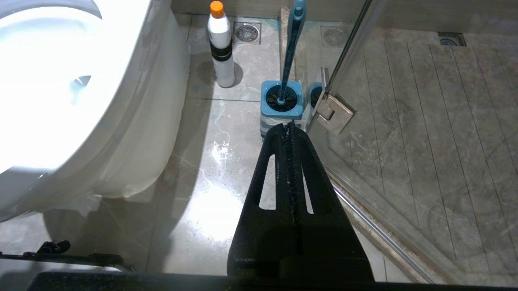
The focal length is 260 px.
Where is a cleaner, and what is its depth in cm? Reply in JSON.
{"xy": [220, 45], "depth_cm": 68.0}
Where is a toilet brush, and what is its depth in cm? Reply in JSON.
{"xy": [290, 53], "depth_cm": 48.3}
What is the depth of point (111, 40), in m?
0.387
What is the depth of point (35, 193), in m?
0.307
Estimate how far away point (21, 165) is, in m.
0.306
